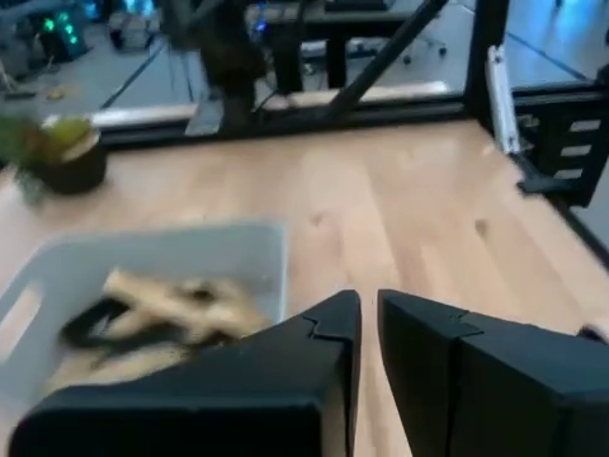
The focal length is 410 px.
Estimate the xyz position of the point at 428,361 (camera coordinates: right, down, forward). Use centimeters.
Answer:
(2.2, 2.4, 7.2)

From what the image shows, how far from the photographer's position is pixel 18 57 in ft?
12.893

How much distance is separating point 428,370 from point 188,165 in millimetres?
559

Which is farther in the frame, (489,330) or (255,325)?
(255,325)

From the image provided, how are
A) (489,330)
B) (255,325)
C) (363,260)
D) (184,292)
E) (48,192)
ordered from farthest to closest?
(48,192)
(363,260)
(184,292)
(255,325)
(489,330)

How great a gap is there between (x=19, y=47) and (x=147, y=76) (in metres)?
1.414

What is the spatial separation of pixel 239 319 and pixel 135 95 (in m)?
3.297

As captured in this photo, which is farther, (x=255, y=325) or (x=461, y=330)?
(x=255, y=325)

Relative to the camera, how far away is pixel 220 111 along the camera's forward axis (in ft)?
2.194

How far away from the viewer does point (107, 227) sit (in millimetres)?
484

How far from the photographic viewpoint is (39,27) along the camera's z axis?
12.914ft

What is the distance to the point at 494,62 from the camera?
0.552 metres

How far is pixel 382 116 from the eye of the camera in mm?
626

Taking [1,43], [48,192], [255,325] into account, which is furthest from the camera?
[1,43]

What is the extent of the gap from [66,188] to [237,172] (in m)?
0.216

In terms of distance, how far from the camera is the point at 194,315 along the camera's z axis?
313 millimetres

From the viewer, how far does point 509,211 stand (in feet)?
1.416

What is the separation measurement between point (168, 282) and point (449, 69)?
309.7 centimetres

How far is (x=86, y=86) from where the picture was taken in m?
3.583

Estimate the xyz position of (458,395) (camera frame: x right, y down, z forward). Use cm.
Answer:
(2.4, 2.6, 6.3)

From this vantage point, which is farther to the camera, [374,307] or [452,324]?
[374,307]

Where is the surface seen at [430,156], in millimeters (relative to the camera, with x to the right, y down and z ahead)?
(168, -96, 541)

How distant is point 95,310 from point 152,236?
7.9cm
